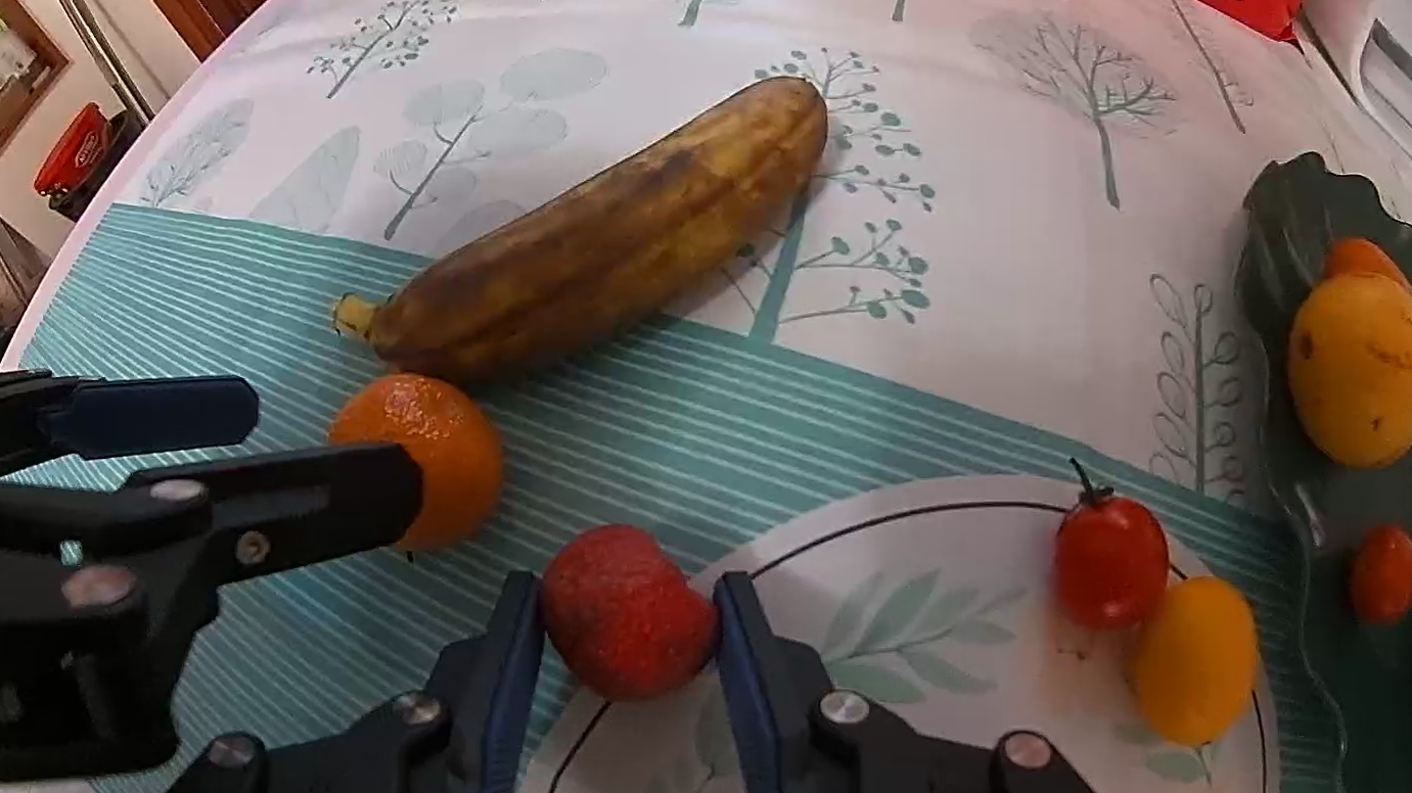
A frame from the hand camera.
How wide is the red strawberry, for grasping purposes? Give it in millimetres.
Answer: 34 mm
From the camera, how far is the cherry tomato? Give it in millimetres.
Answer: 94 mm
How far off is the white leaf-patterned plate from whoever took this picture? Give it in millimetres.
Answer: 107 mm
